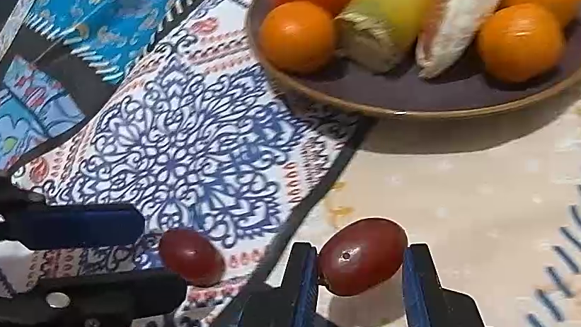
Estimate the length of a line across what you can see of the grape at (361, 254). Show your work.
Physical span ≈ 1.9 cm
Edges: (346, 226), (378, 285)
Apparent span = √((378 - 346)² + (285 - 226)²) = 67 px
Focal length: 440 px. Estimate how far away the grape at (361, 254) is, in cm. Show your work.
Depth = focal length · physical span / apparent span = 440 · 1.9 / 67 = 12.5 cm
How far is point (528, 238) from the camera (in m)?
0.156
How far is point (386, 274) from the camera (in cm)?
11.9
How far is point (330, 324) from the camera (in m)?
0.146
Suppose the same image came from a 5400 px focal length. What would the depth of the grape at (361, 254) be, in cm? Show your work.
Depth = focal length · physical span / apparent span = 5400 · 1.9 / 67 = 153.1 cm
